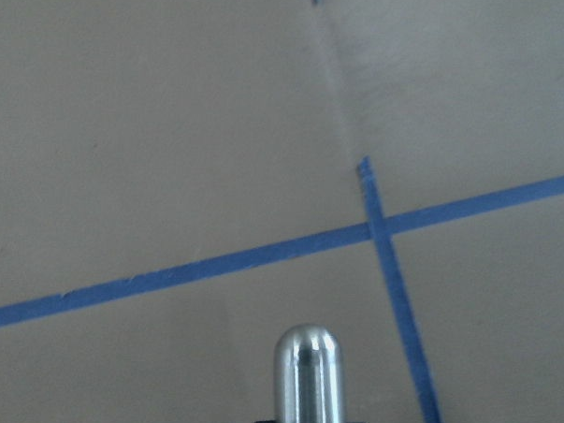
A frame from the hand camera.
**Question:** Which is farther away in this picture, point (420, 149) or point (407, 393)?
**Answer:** I'd go with point (420, 149).

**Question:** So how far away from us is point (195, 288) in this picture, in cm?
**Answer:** The camera is 22.4 cm from point (195, 288).

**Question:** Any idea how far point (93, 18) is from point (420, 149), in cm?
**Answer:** Roughly 21.4 cm.

